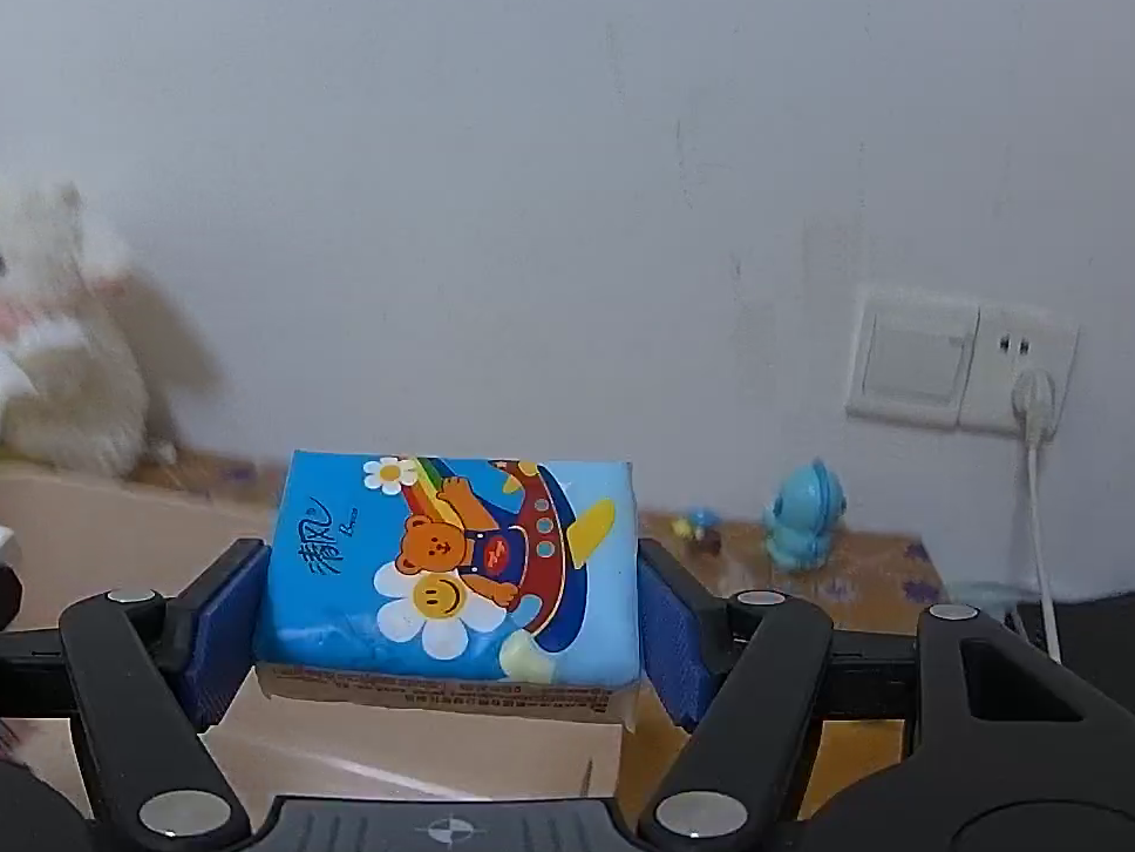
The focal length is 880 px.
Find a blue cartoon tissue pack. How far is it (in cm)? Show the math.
Location: (419, 579)
Edge pixels: (267, 579), (636, 592)
Apparent size = sqrt((636 - 267)**2 + (592 - 579)**2) = 369 px
Physical size ~ 5.2 cm
Distance from the camera = focal length * physical size / apparent size = 880 * 5.2 / 369 = 12.4 cm
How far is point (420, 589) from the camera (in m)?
0.12
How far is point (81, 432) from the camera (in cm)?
56.3
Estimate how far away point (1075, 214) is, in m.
0.48
